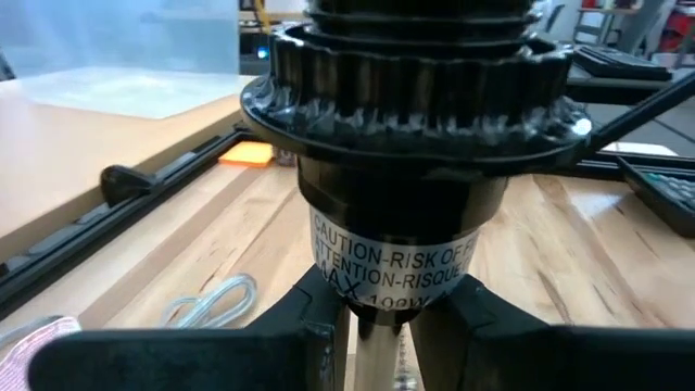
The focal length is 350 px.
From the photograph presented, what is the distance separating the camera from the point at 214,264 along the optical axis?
0.978 feet

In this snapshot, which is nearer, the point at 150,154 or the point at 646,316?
the point at 646,316

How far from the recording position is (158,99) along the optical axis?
2.074 ft

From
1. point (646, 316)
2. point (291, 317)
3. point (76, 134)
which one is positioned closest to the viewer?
point (291, 317)

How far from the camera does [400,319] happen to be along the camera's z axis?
0.075 meters

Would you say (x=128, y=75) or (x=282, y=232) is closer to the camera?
(x=282, y=232)

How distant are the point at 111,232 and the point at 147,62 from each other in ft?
1.338

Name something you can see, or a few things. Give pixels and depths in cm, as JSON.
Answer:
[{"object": "socket label", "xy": [396, 266], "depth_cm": 6.5}]

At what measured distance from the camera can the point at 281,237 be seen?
0.332m

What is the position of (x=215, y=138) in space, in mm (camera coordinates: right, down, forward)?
(-204, -91, 530)

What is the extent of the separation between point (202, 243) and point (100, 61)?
48.3cm

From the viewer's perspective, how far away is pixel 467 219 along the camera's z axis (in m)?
0.061

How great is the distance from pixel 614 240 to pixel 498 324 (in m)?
0.360

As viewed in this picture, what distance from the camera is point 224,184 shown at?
1.360ft

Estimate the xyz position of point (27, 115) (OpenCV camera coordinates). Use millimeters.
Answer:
(-530, -136, 571)

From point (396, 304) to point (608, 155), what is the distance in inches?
19.30

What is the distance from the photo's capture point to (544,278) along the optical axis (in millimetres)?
293

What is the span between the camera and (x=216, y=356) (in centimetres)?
3.6
